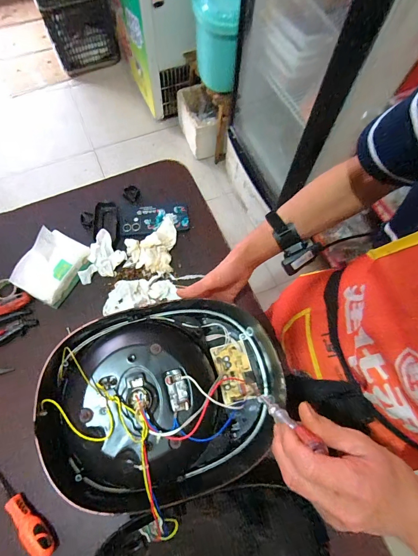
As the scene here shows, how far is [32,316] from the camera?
0.607 meters

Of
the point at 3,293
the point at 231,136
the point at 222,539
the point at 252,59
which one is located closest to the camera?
the point at 222,539

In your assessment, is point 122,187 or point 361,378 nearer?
point 361,378

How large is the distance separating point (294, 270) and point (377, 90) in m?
0.646

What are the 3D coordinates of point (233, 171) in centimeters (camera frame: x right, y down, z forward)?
(11.9, -54.0, 149.3)

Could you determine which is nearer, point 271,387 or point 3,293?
point 271,387

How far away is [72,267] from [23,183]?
125.9 centimetres

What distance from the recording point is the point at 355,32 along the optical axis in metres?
0.656

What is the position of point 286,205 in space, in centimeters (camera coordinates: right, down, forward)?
(12.2, -11.7, 47.7)

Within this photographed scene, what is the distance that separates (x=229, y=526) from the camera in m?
0.464

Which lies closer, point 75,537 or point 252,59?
point 75,537

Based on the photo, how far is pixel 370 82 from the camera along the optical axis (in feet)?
2.515

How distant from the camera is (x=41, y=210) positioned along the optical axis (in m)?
0.700

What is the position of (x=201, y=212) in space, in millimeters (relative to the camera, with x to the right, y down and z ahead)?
(-19, -157, 706)

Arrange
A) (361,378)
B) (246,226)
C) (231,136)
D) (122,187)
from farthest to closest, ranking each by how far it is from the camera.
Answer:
1. (246,226)
2. (231,136)
3. (122,187)
4. (361,378)

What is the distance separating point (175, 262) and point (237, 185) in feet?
3.172

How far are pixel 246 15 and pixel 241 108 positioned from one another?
39.9 centimetres

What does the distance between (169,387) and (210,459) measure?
17.3cm

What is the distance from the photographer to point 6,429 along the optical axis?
0.543m

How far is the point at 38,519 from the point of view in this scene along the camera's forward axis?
18.95 inches

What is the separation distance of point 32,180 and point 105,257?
4.067 feet

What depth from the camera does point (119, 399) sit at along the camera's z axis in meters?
0.378

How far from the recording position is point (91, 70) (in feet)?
6.292
